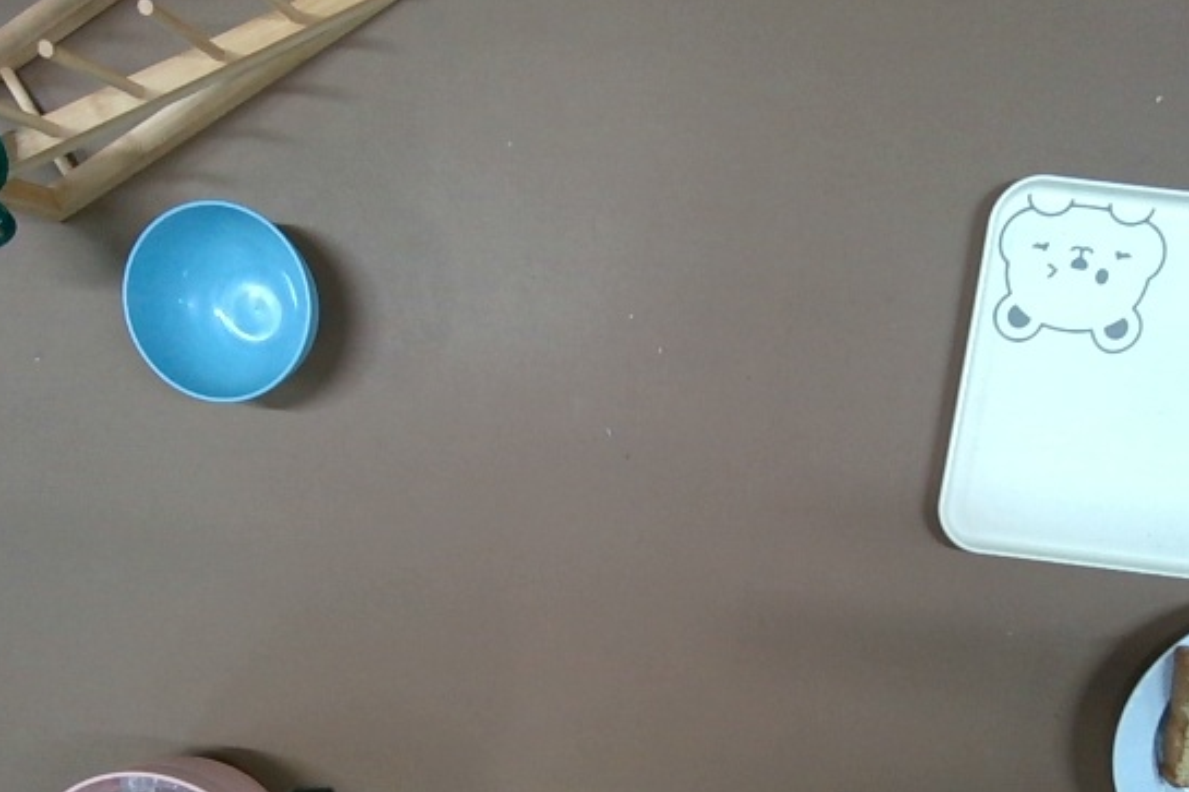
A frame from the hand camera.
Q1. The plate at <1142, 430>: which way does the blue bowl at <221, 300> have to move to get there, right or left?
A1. right

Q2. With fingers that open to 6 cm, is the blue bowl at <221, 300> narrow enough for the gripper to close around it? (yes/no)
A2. no

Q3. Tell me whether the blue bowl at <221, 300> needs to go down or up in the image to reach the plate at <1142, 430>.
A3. down

